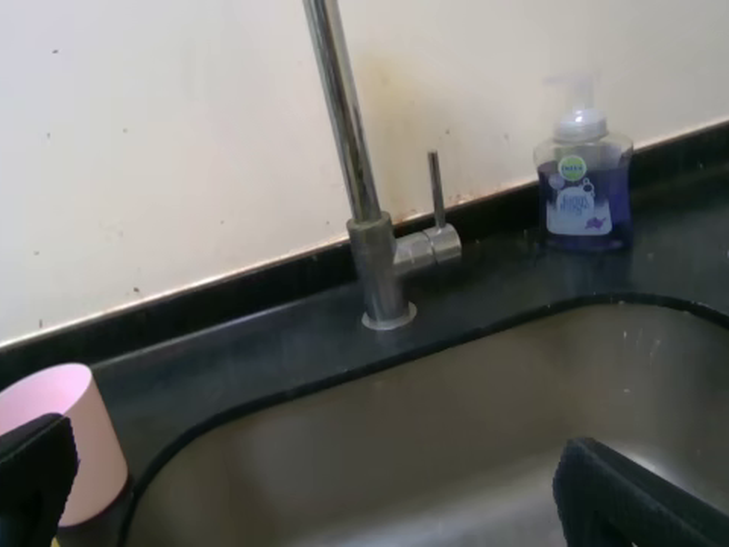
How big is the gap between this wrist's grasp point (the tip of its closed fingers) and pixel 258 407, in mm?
285

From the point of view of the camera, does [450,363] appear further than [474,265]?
No

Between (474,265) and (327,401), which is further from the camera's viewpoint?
(474,265)

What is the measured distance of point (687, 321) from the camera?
38.8 centimetres

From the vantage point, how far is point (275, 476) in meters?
0.388

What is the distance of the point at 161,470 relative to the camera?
33.2 centimetres

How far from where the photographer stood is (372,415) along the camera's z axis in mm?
394

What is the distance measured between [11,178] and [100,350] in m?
0.177

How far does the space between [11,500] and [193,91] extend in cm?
41.5

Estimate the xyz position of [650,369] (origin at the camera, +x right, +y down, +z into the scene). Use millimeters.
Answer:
(225, 77, 415)

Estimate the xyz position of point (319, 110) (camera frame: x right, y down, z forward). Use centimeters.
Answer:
(-4.2, -15.0, 45.6)

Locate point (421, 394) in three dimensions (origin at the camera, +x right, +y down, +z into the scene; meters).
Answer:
(0.044, 0.096, 0.399)

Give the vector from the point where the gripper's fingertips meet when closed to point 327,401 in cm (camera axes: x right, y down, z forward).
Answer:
(-1.9, 6.7, 28.1)

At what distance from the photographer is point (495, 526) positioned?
0.425 meters

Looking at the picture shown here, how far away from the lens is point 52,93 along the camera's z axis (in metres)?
0.398

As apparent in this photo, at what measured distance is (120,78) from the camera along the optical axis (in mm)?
407

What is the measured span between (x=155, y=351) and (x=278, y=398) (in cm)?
17.1

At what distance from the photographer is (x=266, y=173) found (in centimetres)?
46.4

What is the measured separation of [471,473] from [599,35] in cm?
43.1

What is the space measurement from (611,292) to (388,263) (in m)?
0.178

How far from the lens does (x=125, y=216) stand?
446 mm

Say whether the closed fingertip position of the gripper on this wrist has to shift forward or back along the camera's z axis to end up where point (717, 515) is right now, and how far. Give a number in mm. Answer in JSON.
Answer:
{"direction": "back", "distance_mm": 27}

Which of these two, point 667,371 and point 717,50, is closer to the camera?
point 667,371

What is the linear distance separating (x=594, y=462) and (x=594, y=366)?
0.374 metres

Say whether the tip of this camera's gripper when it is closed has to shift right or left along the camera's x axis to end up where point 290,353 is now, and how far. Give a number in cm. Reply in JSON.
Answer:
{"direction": "left", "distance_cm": 5.3}
